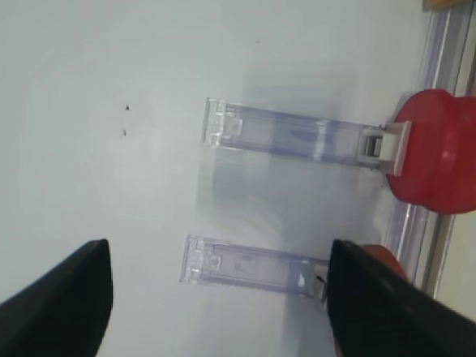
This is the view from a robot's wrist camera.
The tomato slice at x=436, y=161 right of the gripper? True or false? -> True
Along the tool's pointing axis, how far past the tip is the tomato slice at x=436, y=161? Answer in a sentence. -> Projected onto the approach axis, the distance from the fingertips to the tomato slice at x=436, y=161 comes to 0.126 meters.
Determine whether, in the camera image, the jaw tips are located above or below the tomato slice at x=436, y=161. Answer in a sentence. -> The jaw tips appear below the tomato slice at x=436, y=161 in the camera image.
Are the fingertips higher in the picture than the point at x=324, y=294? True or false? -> True.
